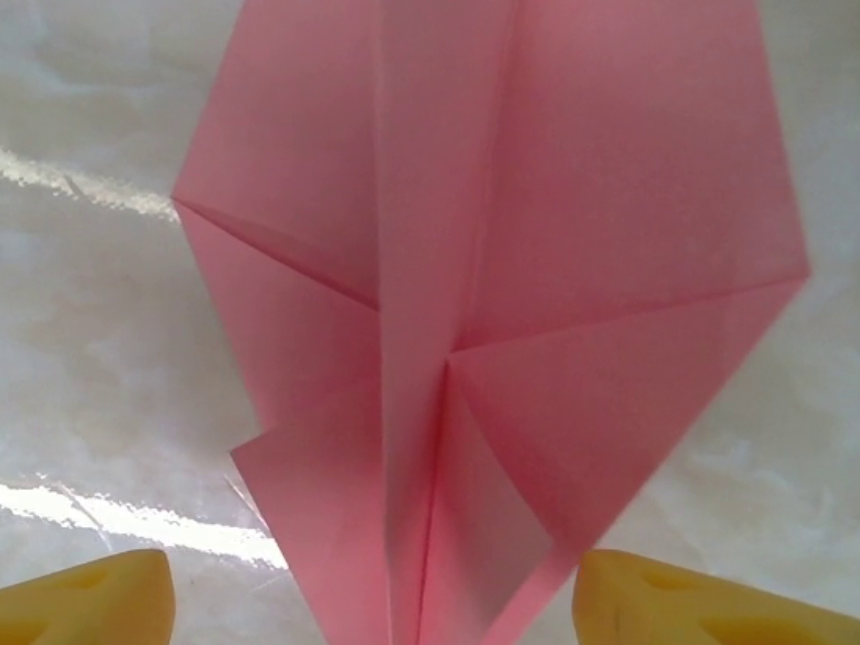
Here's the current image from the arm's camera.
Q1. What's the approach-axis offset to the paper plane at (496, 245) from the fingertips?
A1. 4.6 cm

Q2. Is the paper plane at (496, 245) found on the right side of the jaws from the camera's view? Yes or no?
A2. yes

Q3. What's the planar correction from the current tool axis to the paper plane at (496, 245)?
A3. right by 2.4 cm / up by 3.8 cm

